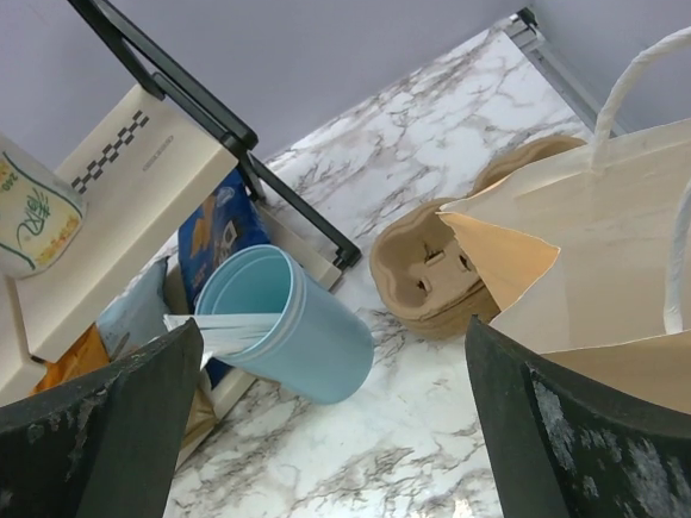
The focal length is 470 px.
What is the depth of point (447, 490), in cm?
40.1
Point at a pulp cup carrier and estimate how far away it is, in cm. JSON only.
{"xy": [425, 274], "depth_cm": 44.5}
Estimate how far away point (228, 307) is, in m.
0.449
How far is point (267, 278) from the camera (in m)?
0.457
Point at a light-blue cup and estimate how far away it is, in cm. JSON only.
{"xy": [290, 328], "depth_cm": 38.0}
